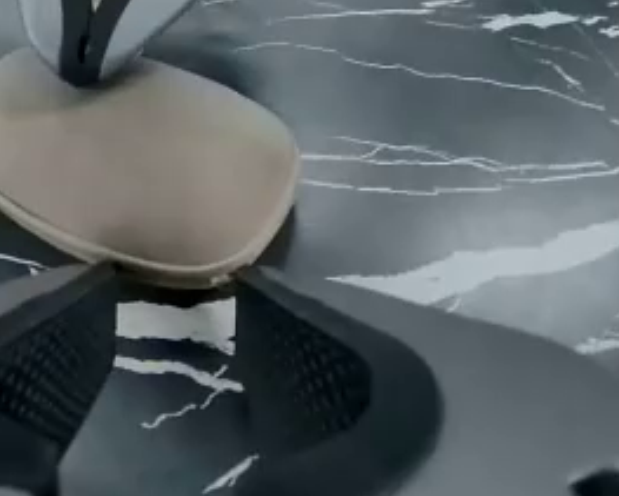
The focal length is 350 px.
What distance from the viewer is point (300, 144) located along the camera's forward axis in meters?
0.159

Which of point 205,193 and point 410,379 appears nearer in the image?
point 410,379

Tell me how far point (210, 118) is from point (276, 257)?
0.059 m

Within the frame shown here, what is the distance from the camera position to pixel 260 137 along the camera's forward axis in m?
0.118

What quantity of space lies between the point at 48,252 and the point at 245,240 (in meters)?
0.092

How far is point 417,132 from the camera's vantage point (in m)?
0.166

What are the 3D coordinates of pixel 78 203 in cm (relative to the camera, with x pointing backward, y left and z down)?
(-9.4, 6.9, -0.9)

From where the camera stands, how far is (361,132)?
6.46 inches

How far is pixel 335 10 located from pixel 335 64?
5.3 centimetres

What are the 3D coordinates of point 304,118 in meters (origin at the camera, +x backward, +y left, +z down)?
(-0.165, 0.000, -0.060)

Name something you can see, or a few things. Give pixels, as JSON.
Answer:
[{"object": "beige glasses case", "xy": [128, 172]}]

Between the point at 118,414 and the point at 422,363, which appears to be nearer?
the point at 422,363

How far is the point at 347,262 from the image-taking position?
14.4 centimetres

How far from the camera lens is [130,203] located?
3.95 inches

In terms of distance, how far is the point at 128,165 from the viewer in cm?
9.6

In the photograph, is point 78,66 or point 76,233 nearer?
point 78,66

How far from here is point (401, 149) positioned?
6.39 inches

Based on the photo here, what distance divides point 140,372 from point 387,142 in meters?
0.137
